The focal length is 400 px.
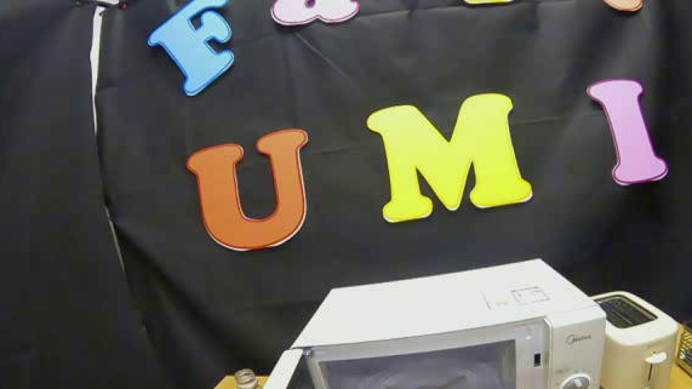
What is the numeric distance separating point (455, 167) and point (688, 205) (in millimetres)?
625

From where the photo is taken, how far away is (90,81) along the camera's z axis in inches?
33.86

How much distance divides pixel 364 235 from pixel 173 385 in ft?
2.27

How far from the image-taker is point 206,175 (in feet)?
2.88

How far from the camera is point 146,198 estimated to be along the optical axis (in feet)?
2.88

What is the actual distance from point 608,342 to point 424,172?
53.9 cm

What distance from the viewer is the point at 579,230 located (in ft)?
2.43

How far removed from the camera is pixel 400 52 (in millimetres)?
854

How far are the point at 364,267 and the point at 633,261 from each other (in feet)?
2.10

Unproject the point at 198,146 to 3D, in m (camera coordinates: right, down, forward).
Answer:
(-0.358, -0.142, 0.891)

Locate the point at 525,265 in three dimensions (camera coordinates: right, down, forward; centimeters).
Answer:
(30.4, 13.1, 59.4)

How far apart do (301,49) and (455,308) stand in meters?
0.75

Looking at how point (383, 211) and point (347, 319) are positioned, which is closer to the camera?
point (347, 319)

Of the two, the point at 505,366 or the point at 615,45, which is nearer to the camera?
the point at 505,366

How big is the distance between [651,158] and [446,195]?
526 millimetres

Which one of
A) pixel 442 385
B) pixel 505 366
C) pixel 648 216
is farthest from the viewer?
pixel 648 216

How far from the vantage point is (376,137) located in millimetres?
851

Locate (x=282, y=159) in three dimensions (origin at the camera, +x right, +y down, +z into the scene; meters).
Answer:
(-0.142, -0.092, 0.866)

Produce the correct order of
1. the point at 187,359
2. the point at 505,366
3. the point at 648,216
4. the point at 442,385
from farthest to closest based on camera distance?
the point at 187,359 > the point at 648,216 > the point at 442,385 > the point at 505,366

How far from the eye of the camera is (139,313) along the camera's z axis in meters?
0.85

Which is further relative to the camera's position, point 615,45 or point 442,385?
point 615,45

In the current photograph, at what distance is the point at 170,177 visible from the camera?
2.904 ft

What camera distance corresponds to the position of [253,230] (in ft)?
2.81
